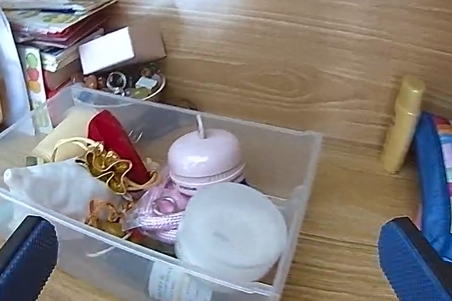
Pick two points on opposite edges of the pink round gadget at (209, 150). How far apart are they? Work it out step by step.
Real size ~ 5.9 cm
Edges: (167, 163), (239, 142)
Size in the image = sqrt((239 - 167)**2 + (163 - 142)**2) = 75 px
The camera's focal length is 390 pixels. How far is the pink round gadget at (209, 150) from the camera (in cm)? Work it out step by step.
Depth = focal length * real size / size in the image = 390 * 5.9 / 75 = 30.7 cm
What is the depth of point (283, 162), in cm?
33.1
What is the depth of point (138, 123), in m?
0.368
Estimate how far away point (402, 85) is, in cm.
35.4
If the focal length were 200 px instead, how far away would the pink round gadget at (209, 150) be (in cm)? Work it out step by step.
Depth = focal length * real size / size in the image = 200 * 5.9 / 75 = 15.7 cm
